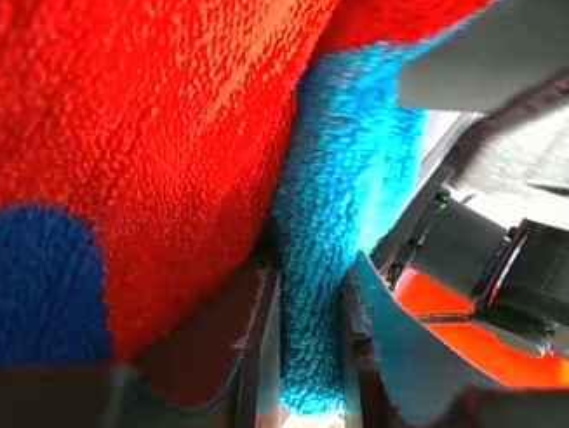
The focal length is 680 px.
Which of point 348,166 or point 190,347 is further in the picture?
point 348,166

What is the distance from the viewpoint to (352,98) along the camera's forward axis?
12.1 centimetres

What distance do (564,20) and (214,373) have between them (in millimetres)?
100

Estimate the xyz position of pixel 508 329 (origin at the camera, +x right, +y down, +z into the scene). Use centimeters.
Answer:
(15.3, 7.9, 46.0)

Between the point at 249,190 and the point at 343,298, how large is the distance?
26 mm

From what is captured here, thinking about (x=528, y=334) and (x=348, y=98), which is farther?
(x=528, y=334)

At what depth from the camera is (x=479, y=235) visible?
488mm

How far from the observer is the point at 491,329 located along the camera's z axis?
480mm

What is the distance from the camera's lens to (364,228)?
13.4cm

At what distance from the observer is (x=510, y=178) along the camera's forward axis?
11.1cm

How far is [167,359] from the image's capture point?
0.274 ft

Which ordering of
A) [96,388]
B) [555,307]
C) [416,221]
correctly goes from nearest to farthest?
1. [96,388]
2. [555,307]
3. [416,221]

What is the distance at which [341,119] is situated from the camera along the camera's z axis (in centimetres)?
12.3

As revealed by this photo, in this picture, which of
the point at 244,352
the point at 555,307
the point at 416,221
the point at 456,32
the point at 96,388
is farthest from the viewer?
the point at 416,221

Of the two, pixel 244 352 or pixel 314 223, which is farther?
pixel 314 223

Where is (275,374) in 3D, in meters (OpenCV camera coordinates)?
(-0.001, 0.026, 0.110)

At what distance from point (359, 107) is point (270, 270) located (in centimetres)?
3.4

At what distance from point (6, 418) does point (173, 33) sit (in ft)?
0.190

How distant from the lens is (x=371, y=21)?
113 millimetres

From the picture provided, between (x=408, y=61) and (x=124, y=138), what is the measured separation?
0.057m

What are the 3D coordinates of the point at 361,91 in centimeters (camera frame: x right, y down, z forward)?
(1.4, -2.2, 12.1)

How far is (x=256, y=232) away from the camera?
0.445ft

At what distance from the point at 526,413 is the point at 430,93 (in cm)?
10.3
